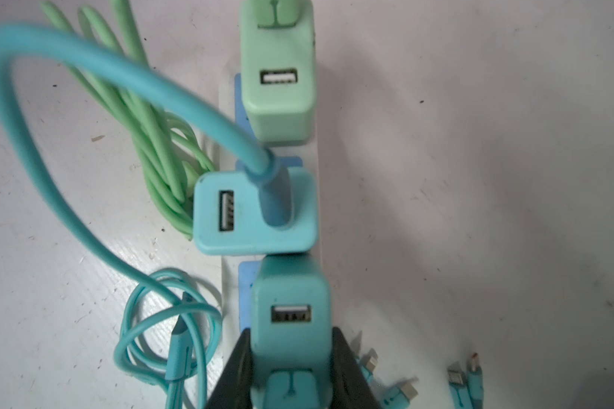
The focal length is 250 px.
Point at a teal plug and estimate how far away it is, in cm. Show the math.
Pixel: (291, 322)
Edges: (250, 332), (331, 332)
Span in pixels = 331 - 250 = 81 px
Physical span ~ 2.4 cm
Distance = focal length * physical span / span in pixels = 250 * 2.4 / 81 = 7.4 cm
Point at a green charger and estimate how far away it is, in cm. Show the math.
Pixel: (279, 86)
Edges: (241, 60), (315, 59)
Span in pixels = sqrt((315 - 241)**2 + (60 - 59)**2) = 74 px
Physical span ~ 2.4 cm
Distance = focal length * physical span / span in pixels = 250 * 2.4 / 74 = 8.1 cm
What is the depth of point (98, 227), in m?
0.145
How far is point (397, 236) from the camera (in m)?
0.146
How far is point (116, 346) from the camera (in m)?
0.140
